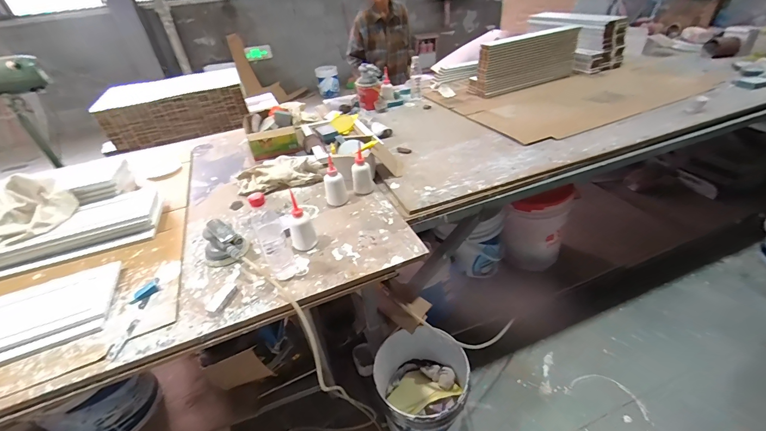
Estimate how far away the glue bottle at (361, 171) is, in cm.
103.8
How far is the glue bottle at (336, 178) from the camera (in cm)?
99.4
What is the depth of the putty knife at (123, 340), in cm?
68.8
